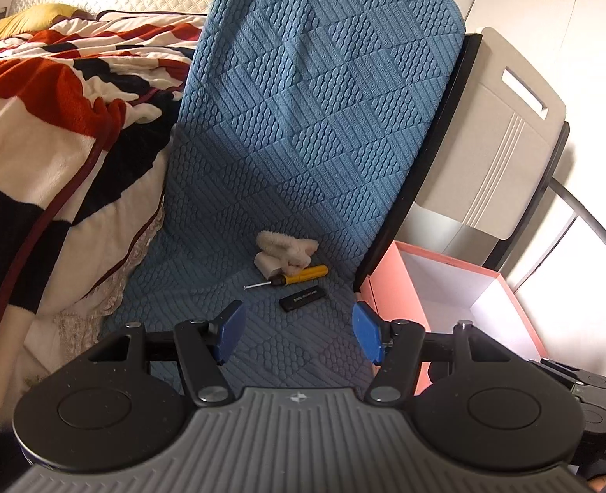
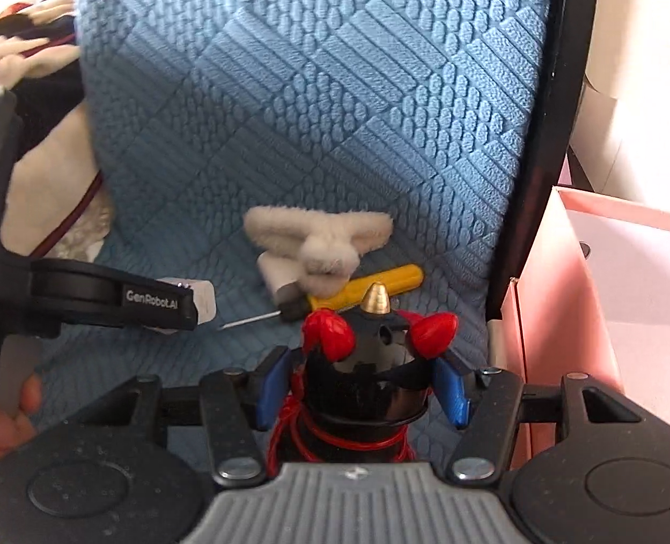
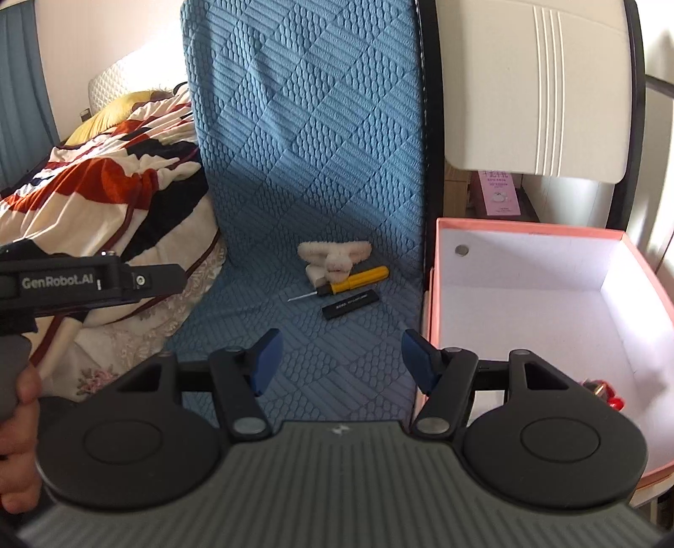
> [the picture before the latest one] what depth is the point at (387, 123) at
About 0.251 m
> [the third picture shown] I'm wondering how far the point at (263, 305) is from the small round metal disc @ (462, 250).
About 0.305 m
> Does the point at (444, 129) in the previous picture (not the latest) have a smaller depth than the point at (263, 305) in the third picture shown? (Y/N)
Y
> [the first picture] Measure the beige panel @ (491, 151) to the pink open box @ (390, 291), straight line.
About 0.302 m
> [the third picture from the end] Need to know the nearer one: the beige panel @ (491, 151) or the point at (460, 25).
The point at (460, 25)
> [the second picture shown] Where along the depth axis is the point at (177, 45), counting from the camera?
About 0.238 m
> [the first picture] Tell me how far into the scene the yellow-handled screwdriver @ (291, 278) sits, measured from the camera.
About 0.463 m
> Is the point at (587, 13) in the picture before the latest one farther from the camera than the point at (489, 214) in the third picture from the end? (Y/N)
N
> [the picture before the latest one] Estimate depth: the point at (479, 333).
About 0.276 m
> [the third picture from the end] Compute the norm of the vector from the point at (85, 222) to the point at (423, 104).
About 0.446 m
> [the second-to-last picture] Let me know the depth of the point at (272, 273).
About 0.296 m
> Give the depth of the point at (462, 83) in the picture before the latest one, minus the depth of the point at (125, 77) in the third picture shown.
-1.097 m
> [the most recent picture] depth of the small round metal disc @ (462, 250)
About 0.406 m
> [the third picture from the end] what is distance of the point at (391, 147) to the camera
About 0.400 m
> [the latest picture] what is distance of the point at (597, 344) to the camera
About 0.308 m
